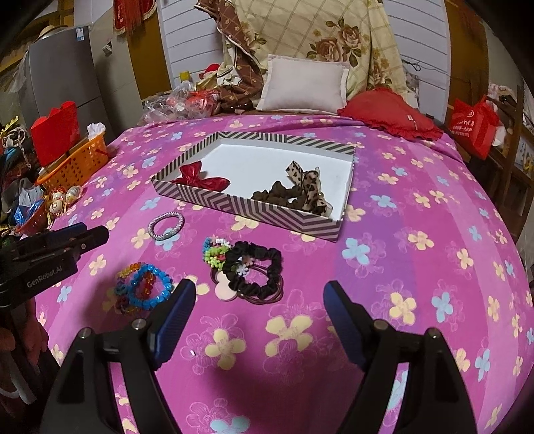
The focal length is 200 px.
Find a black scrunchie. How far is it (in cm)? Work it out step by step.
Location: (249, 291)
Opposite edges: (222, 271), (280, 272)
Span in the image = √((280 - 222)² + (272 - 271)²) = 58 px
Physical span ≈ 6.0 cm
Depth = focal length · physical span / span in the image = 200 · 6.0 / 58 = 20.7 cm
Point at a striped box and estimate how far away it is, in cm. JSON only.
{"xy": [319, 226], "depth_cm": 23.0}
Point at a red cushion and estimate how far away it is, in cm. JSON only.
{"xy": [379, 107], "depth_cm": 53.4}
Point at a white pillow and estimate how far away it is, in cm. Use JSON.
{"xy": [297, 85], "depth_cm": 75.0}
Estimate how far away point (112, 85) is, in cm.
110.9
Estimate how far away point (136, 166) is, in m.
0.465
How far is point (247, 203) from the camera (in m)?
0.256
